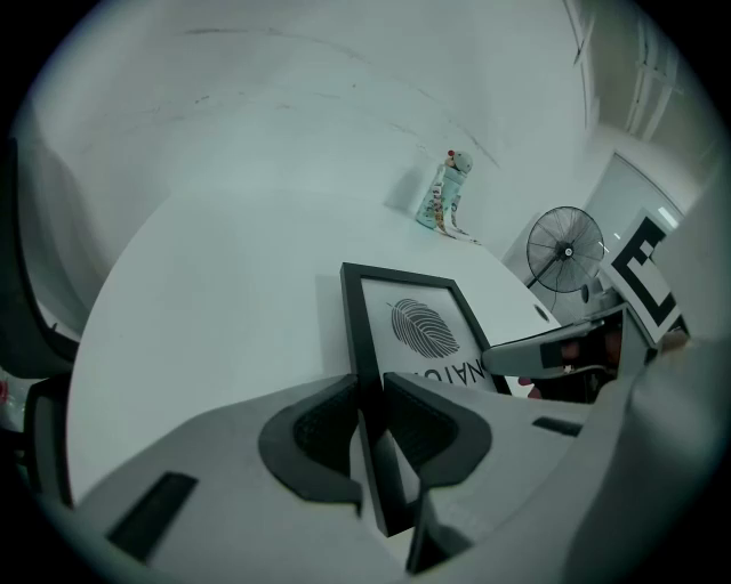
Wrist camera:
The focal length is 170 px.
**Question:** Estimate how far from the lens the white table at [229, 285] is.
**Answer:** 0.139 m

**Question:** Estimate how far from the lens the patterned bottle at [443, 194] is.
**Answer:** 0.389 m

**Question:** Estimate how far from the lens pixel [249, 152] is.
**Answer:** 0.240 m

